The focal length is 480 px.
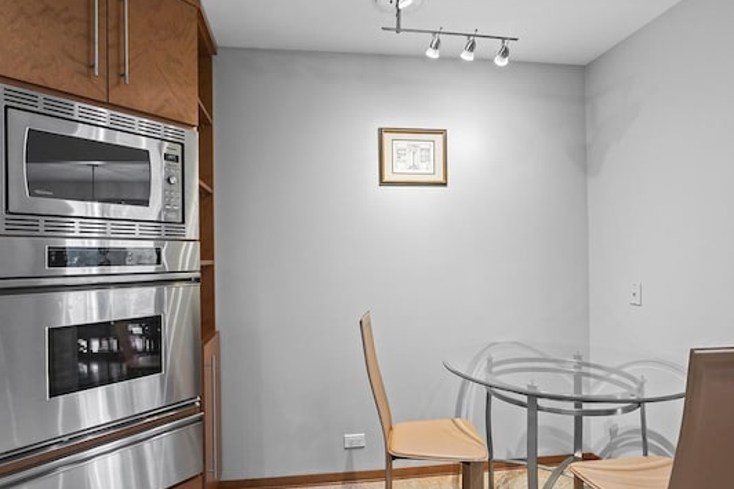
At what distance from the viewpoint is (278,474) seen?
8.89ft

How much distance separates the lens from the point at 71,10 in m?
1.73

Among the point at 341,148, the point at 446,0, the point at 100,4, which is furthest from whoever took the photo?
the point at 341,148

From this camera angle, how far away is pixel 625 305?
2.79m

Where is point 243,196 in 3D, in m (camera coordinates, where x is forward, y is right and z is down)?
(2.73, -0.71, -0.28)

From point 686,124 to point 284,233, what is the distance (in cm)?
212

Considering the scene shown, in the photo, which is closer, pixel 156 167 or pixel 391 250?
pixel 156 167

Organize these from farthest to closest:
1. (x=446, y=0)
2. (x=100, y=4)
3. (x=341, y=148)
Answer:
(x=341, y=148)
(x=446, y=0)
(x=100, y=4)

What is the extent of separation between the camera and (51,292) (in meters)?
1.65

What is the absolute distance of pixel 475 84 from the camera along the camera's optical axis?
118 inches

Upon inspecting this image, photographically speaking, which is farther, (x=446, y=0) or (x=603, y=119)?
(x=603, y=119)

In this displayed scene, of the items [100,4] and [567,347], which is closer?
[100,4]

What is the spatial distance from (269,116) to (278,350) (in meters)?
1.36

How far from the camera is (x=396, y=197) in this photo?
2.89 m

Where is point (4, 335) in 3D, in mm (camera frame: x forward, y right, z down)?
(1531, -1198, 301)

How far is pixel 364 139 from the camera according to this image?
2.86m

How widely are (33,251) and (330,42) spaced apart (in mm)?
1863

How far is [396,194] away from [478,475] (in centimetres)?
159

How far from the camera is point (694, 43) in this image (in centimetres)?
231

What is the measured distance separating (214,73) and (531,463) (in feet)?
8.34

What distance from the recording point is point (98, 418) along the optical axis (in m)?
1.75

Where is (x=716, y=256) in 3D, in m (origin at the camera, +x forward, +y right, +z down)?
(2.19, 1.56, 0.06)

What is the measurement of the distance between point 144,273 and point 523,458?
2.44 meters
